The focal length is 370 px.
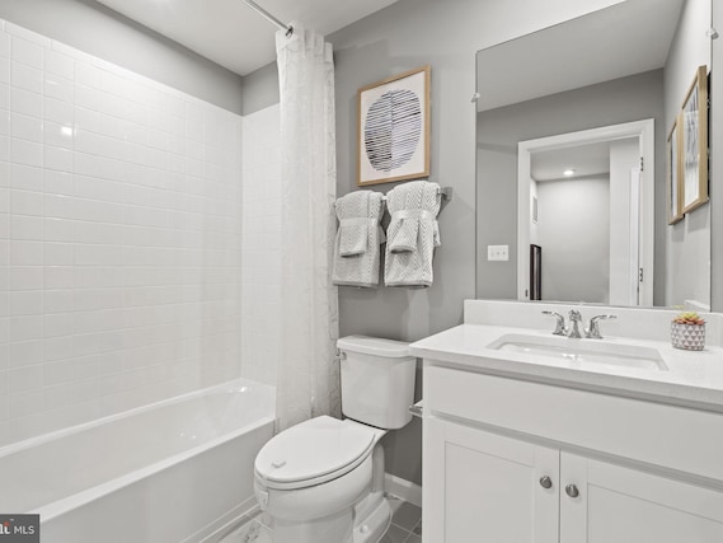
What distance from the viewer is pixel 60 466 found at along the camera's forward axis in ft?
5.44

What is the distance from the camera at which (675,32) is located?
1.31 metres

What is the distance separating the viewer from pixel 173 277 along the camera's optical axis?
2187mm

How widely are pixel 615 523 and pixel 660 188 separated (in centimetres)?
108

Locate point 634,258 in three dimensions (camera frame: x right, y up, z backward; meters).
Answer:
(1.00, 0.05, -1.37)

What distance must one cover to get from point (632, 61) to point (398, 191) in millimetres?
977

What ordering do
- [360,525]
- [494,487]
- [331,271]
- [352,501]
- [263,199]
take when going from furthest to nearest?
[263,199] > [331,271] > [360,525] > [352,501] > [494,487]

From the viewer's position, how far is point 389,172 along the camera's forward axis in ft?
6.27

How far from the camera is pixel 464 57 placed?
1.70m

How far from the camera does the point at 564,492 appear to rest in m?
0.96

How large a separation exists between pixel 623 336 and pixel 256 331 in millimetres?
2031

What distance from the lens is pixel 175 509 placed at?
4.89 feet

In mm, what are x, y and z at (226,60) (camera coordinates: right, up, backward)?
(-872, 1365, -2404)

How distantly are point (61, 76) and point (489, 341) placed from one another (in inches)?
86.9

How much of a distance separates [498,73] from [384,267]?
3.29 feet

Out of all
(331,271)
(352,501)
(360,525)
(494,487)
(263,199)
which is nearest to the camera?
(494,487)

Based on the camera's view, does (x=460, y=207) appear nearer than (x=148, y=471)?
No

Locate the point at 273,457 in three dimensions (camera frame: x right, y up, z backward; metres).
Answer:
(-0.33, -0.69, -1.39)

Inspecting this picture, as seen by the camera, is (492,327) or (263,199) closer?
(492,327)

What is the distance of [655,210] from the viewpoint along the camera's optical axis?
1324mm

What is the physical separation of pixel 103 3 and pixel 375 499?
9.15 ft

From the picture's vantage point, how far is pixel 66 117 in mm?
1739

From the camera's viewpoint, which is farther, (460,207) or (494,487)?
(460,207)
